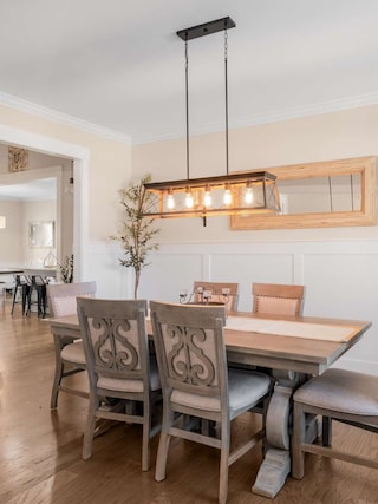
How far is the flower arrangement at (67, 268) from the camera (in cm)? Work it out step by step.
Edges: (69, 255), (69, 283)
Physical size ≈ 36.9 cm
Size in pixels = 283 - 255 = 28 px
Focal length ≈ 420 px
Distance = focal length × physical size / size in pixels = 420 × 36.9 / 28 = 553.5 cm
